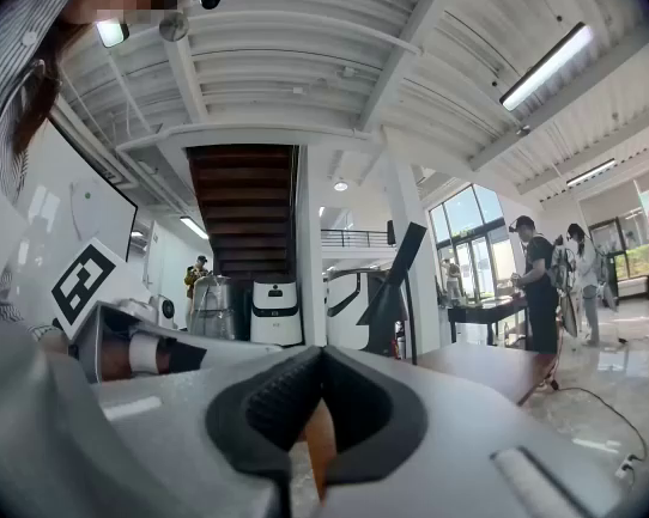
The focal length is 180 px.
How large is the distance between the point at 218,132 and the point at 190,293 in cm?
316.9

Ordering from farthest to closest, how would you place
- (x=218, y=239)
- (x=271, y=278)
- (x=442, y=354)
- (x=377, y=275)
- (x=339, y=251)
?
1. (x=339, y=251)
2. (x=218, y=239)
3. (x=271, y=278)
4. (x=377, y=275)
5. (x=442, y=354)

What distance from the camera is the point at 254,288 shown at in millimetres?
2112

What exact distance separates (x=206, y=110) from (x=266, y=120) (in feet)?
2.174

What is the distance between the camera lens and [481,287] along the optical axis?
552.7 centimetres

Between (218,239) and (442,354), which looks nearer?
(442,354)

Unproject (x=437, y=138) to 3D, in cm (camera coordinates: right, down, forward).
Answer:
(150.2, -160.0, 189.6)

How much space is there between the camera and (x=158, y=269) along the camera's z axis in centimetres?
275.9

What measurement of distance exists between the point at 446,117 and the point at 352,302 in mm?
2399

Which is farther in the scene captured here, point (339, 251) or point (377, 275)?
point (339, 251)

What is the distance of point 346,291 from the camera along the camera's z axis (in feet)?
6.003

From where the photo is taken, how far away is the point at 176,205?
2.575 metres

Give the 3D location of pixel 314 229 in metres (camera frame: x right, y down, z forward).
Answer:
(-0.091, -0.268, 1.597)

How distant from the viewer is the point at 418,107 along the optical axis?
1.483 m

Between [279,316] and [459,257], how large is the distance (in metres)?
7.780

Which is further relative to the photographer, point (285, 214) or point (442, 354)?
point (285, 214)

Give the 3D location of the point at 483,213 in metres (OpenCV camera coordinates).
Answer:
(5.934, -1.688, 5.375)

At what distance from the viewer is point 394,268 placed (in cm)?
42.9

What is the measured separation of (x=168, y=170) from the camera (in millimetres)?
1874

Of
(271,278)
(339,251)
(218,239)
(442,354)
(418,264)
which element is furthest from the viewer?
(339,251)

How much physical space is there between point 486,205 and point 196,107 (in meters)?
8.200

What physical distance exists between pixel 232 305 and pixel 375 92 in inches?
112.57

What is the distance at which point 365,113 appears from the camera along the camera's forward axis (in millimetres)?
1533
